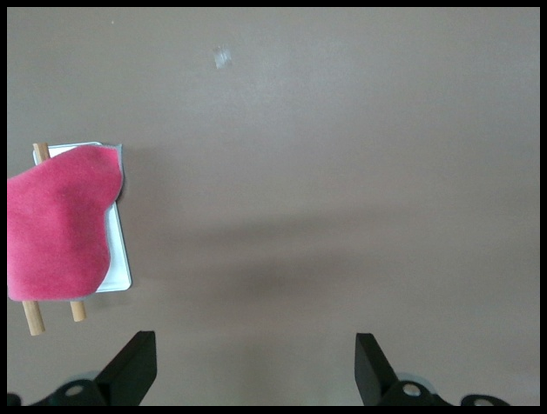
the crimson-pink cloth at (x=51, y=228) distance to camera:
42.0cm
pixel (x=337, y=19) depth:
47.6cm
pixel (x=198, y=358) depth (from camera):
57.9cm
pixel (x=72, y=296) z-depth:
44.3cm
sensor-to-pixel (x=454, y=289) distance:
55.1cm
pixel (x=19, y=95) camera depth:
49.9cm
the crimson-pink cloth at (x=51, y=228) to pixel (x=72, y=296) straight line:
9.5cm
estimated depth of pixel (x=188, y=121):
50.4cm
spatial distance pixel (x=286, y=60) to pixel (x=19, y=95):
39.5cm
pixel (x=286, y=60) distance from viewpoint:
48.7cm
